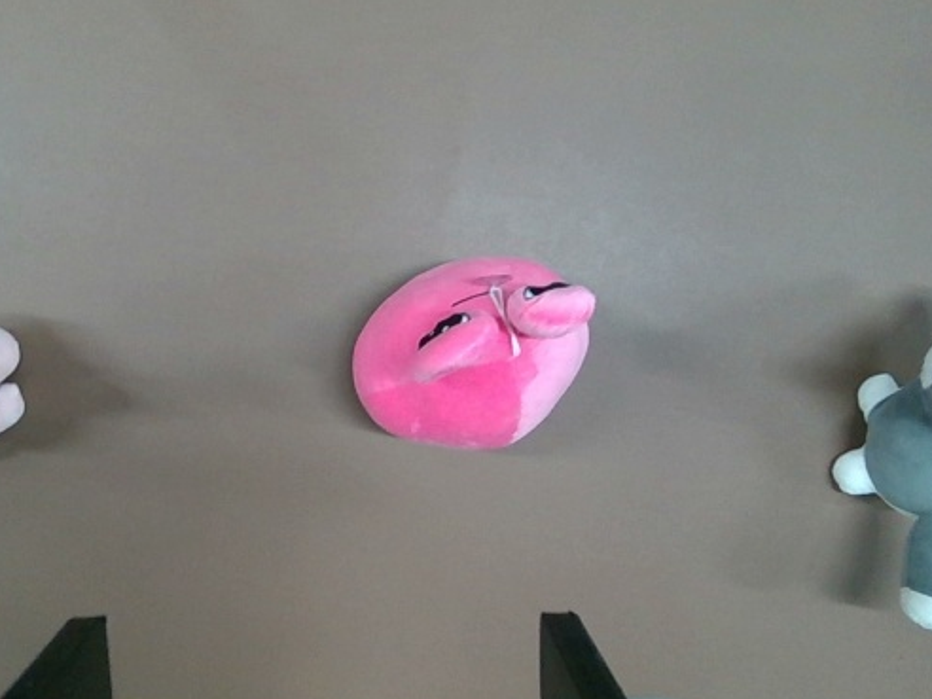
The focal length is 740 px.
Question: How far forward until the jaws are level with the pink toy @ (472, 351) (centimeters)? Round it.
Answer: 32 cm

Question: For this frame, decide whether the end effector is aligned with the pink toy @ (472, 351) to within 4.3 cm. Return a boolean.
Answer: False

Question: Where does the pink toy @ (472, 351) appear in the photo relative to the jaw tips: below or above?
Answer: Above

